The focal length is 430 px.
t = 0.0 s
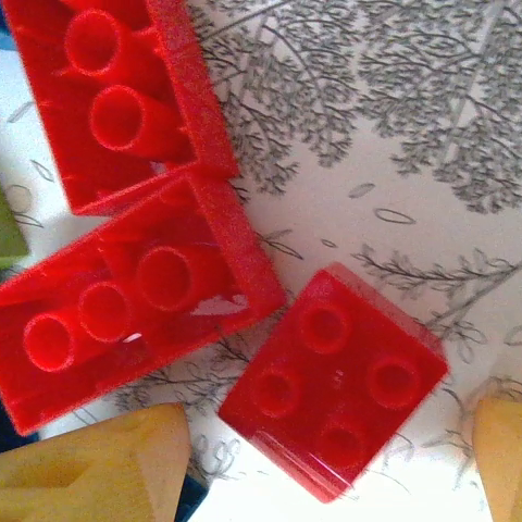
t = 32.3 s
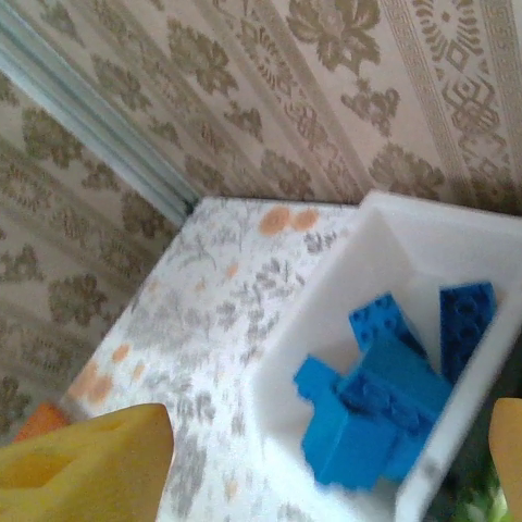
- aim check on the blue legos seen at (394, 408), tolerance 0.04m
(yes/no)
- no
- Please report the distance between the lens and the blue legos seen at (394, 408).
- 0.205m
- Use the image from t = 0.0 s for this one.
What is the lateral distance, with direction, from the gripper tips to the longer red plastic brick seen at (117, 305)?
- left: 0.046m
